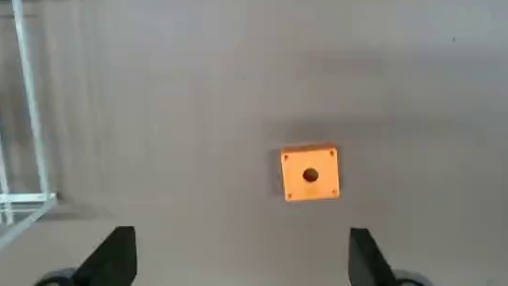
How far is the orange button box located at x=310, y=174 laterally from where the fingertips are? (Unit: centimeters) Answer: 6.8 right
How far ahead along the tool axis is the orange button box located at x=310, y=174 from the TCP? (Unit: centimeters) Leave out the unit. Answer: 35.6
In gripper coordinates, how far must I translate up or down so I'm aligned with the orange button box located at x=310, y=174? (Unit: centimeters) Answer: 7.9 down
